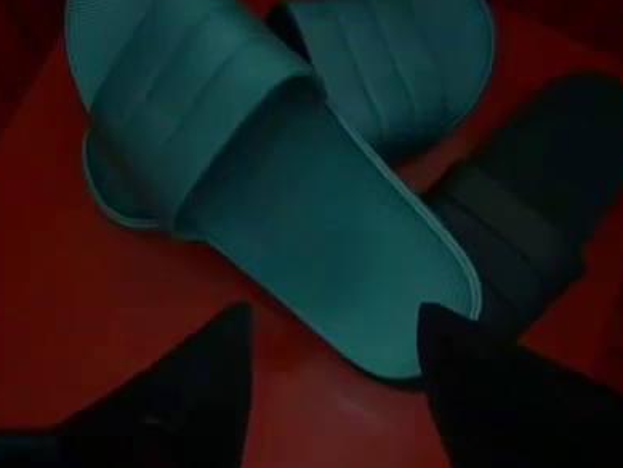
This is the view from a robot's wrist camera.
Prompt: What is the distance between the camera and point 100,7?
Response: 24.3 centimeters

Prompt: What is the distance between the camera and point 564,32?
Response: 36.8 centimeters

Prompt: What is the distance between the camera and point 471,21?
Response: 33.2 centimeters

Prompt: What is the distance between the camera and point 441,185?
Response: 28.9 centimeters

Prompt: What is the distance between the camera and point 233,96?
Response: 21.4 centimeters

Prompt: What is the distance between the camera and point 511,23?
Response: 36.6 centimeters

